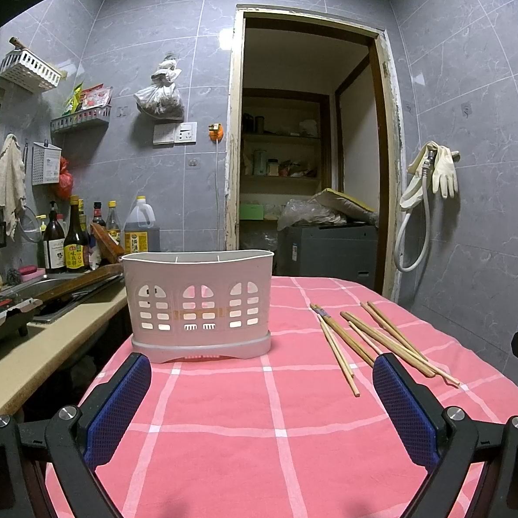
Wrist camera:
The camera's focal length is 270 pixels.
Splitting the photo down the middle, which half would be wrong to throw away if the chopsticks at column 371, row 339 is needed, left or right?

right

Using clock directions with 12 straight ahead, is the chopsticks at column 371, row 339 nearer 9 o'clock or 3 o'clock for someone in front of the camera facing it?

9 o'clock

